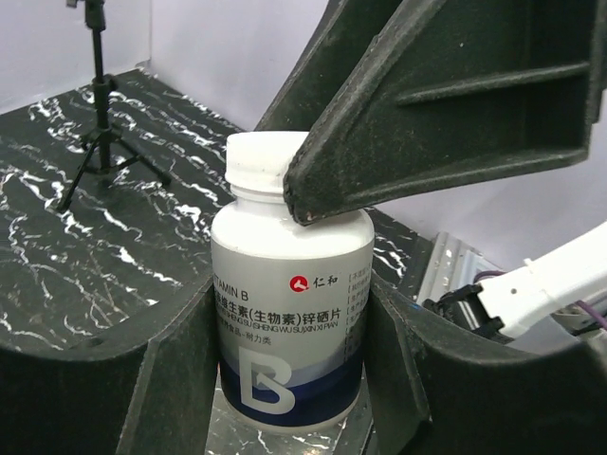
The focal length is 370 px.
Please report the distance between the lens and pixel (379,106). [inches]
3.3 in.
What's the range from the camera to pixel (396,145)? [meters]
0.089 m.
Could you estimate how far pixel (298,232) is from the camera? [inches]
3.8 in.
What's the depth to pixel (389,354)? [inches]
3.9 in.
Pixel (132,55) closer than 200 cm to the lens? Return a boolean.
True
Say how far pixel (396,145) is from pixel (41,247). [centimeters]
52.7 cm.
